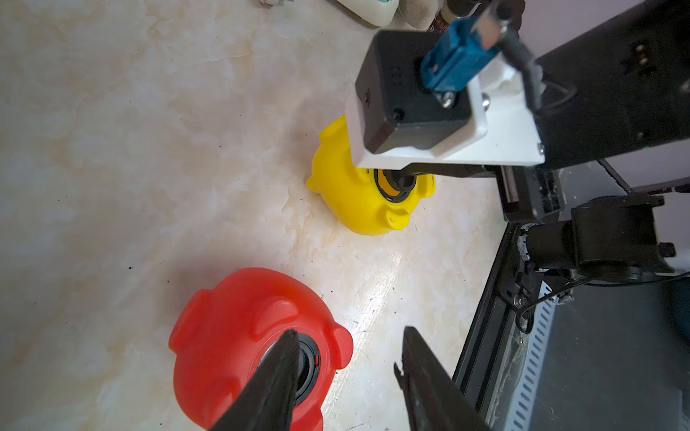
### How far past the fingertips, in the pointing direction, is the red bank near 231,336? A rough figure will do. Answer in a sentence.
In the pointing direction, the distance still to close between the jaws and the red bank near 231,336 is 36 mm.

### In order to align with the red bank near 231,336, should the arm translate left or right? Answer in a sentence.
The red bank near 231,336 is positioned to the gripper's left.

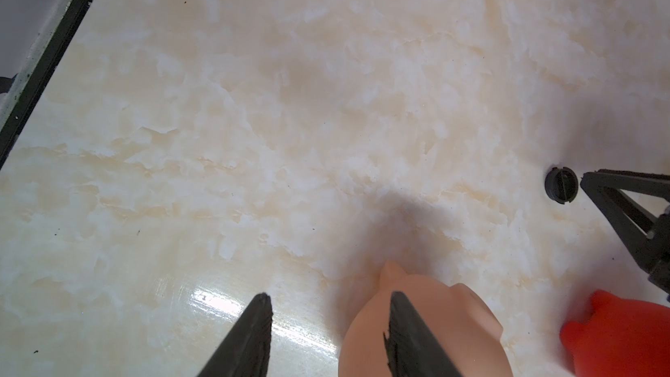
### How far past the fingertips, in the pointing direction, is the peach-pink piggy bank near 461,328? A rough figure will do. Answer in a sentence.
In the pointing direction, the distance still to close between the jaws and the peach-pink piggy bank near 461,328 is 41 mm.

### In order to align with the peach-pink piggy bank near 461,328, should the arm translate left or right? Answer in a sentence.
The peach-pink piggy bank near 461,328 is positioned to the gripper's right.

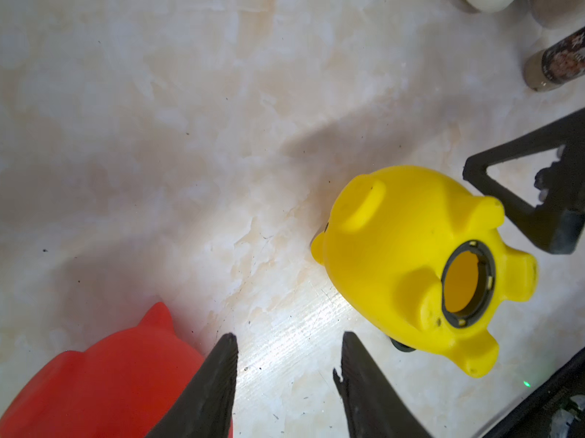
### How far past the fingertips, in the pointing direction, is the yellow piggy bank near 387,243? A rough figure will do. Answer in a sentence.
In the pointing direction, the distance still to close between the jaws and the yellow piggy bank is 39 mm.

### In order to align with the yellow piggy bank, should the arm translate left or right? Answer in a sentence.
The yellow piggy bank is positioned to the gripper's right.

